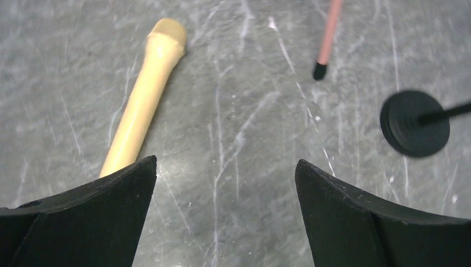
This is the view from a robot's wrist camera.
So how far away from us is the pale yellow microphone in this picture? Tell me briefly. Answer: I'd estimate 294 mm.
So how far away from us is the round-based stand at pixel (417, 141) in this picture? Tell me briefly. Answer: I'd estimate 354 mm.
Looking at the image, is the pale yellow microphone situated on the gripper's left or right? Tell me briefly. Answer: Left.
